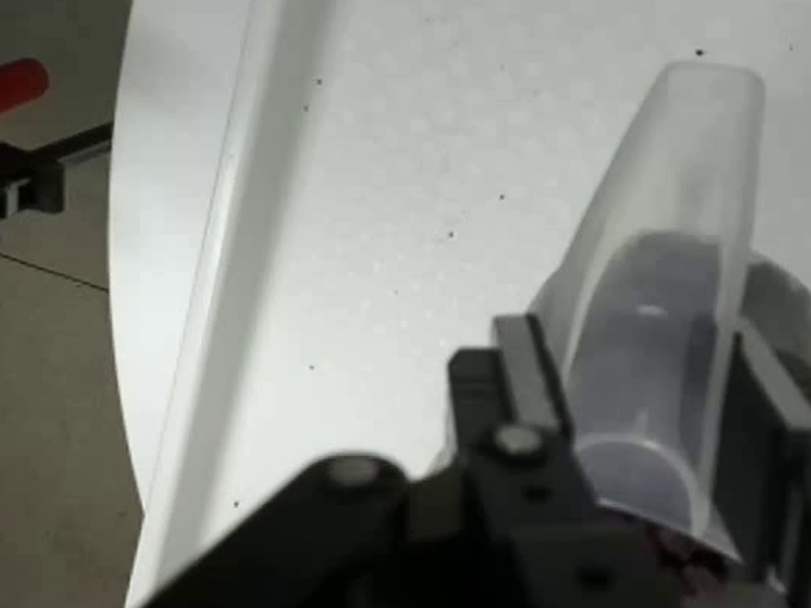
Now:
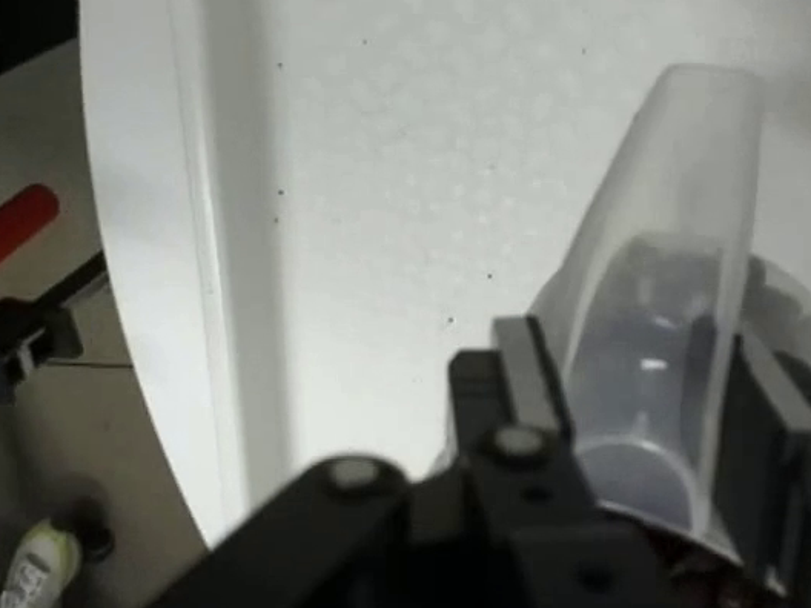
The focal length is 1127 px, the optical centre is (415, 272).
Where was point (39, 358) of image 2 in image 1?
[22, 203]
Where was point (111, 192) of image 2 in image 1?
[141, 57]
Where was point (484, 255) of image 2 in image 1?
[502, 176]
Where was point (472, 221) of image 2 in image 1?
[500, 140]
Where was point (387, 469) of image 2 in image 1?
on the gripper
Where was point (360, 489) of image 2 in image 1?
on the gripper
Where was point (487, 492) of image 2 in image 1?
on the gripper
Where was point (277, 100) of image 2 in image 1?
out of view
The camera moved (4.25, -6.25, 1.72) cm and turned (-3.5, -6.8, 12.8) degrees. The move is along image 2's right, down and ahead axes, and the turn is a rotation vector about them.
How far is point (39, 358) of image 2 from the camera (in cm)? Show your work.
Same point in image 1: (22, 203)
Lens distortion: small
Without the rotation = (22, 203) rotated by (3.5, 6.8, -12.8) degrees = (152, 209)
Parallax in y = 209 - 358 = -149 px
Pixels from centre = 209 - 272 = -63 px
Depth = (focal length · move down - pixels from centre · move ahead) / parallax = (1127 · (-6.25) - (-63) · 1.72) / (-149) = (-7043.75 - (-108.36)) / (-149) = -6935.39 / (-149) = 46.5 cm
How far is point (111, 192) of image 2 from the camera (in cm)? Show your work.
Same point in image 1: (141, 57)
Lens distortion: small
Without the rotation = (141, 57) rotated by (3.5, 6.8, -12.8) degrees = (228, 42)
Parallax in y = 42 - 192 = -150 px
Pixels from centre = 42 - 272 = -230 px
Depth = (focal length · move down - pixels from centre · move ahead) / parallax = (1127 · (-6.25) - (-230) · 1.72) / (-150) = (-7043.75 - (-395.6)) / (-150) = -6648.15 / (-150) = 44.3 cm
